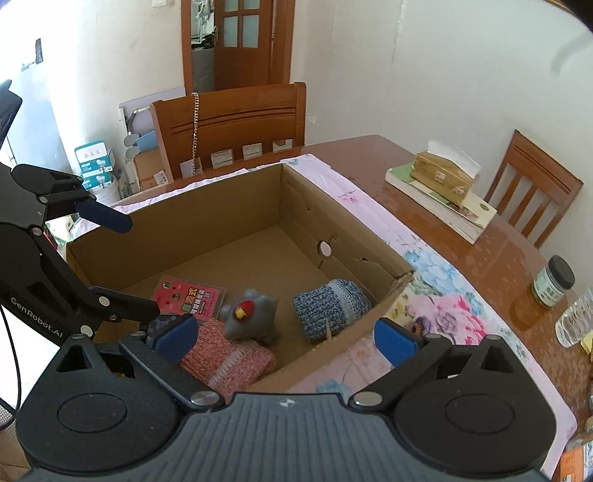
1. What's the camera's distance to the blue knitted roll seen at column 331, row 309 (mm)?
roughly 285 mm
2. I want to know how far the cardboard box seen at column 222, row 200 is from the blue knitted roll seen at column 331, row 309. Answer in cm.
roughly 18.1 cm
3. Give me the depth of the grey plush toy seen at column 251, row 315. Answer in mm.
roughly 239 mm
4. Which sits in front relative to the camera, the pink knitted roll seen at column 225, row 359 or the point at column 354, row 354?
the pink knitted roll seen at column 225, row 359
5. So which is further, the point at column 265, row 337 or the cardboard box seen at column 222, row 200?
the cardboard box seen at column 222, row 200
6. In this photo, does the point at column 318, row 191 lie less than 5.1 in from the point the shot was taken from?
no
